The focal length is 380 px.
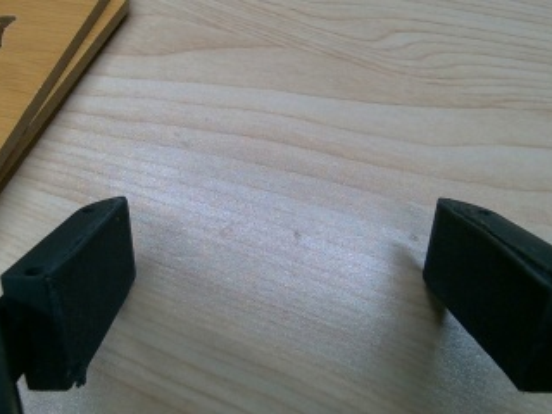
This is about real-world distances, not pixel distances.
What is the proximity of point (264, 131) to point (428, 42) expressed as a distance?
7.6 centimetres

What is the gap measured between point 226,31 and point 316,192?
0.251 ft

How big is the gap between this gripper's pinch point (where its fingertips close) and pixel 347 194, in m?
0.02

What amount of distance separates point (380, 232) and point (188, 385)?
0.07m

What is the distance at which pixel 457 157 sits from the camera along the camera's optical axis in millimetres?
123

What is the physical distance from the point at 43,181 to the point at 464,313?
11.8cm

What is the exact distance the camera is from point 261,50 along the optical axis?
14.0cm

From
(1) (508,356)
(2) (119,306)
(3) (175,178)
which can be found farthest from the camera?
(3) (175,178)

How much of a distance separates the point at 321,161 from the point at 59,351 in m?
0.09

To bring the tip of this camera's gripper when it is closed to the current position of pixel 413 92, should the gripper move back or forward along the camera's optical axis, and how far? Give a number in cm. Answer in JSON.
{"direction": "forward", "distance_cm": 2.2}

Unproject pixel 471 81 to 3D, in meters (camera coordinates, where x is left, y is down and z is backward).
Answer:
(-0.069, -0.045, -0.138)

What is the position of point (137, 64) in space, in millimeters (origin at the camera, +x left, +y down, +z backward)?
(51, -52, -134)

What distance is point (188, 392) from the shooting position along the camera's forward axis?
0.09 m

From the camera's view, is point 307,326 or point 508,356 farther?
point 307,326

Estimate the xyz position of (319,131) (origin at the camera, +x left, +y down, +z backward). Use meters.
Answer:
(-0.014, -0.025, -0.125)

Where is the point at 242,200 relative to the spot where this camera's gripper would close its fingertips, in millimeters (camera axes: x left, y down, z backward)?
(11, -8, 1)

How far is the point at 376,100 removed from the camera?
0.13 m

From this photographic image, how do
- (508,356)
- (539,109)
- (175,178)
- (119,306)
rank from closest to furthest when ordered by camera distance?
(508,356)
(119,306)
(175,178)
(539,109)

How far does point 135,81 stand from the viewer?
13.0 centimetres

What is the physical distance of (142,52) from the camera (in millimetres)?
136

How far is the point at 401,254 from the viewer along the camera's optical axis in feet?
0.35

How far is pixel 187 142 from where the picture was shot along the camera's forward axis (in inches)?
4.71

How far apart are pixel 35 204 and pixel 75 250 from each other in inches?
2.20

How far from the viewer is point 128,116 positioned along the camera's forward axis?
12.3cm

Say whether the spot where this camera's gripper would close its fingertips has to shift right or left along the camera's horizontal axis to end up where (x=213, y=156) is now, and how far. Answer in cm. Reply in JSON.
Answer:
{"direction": "left", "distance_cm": 2.1}

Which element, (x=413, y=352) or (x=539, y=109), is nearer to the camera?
(x=413, y=352)
